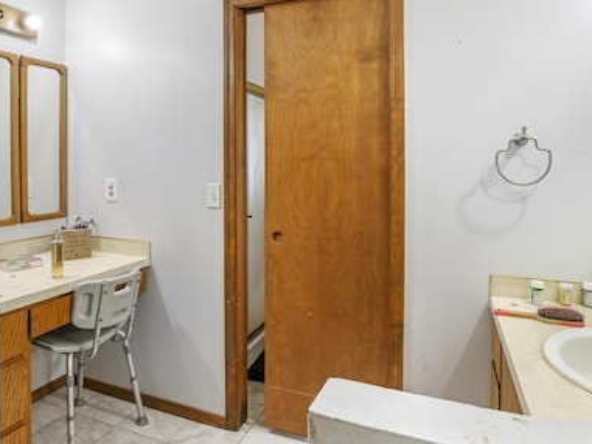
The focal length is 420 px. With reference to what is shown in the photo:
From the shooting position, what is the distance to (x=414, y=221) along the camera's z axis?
188cm

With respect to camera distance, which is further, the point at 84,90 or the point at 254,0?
the point at 84,90

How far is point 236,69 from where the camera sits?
6.68 ft

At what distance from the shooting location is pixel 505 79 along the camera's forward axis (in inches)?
66.9

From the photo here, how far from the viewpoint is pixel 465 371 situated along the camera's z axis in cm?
189

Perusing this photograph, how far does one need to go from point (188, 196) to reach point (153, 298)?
62 cm

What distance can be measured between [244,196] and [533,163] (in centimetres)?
128

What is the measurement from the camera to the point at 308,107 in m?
1.98

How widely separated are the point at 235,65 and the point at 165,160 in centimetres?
64

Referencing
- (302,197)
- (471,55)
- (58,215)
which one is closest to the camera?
(471,55)

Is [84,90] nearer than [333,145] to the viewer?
No

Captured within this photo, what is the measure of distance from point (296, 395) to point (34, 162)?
190 cm

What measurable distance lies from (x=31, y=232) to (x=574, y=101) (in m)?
2.69

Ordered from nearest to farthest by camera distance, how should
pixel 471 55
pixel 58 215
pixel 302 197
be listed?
pixel 471 55, pixel 302 197, pixel 58 215

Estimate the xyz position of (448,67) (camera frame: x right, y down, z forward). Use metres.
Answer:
(0.63, -0.66, 1.76)

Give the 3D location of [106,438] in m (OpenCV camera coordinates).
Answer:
(-0.94, 1.05, 2.10)

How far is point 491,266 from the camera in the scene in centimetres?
181

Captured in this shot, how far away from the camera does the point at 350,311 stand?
2043 millimetres

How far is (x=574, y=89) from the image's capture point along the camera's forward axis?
1.64 m

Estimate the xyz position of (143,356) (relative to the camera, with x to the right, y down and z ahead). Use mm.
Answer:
(-872, 749, 2398)

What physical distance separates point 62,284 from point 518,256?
191 centimetres

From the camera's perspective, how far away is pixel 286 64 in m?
1.99

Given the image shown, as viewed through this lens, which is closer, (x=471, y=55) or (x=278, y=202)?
(x=471, y=55)
